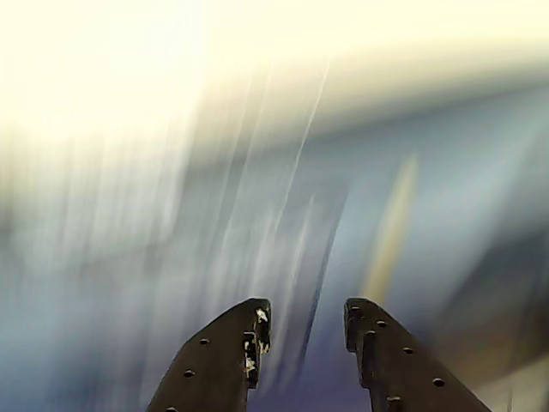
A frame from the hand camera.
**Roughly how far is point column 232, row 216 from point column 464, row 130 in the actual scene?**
~8.4 cm

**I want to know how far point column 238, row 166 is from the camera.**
~17.3 cm

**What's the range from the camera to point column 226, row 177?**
~17.2 cm

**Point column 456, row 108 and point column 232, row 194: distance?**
~8.1 cm

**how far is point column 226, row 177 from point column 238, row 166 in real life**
~0.5 cm

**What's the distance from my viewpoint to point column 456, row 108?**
~18.9 cm

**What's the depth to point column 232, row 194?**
~17.4 cm

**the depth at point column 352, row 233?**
~18.6 cm

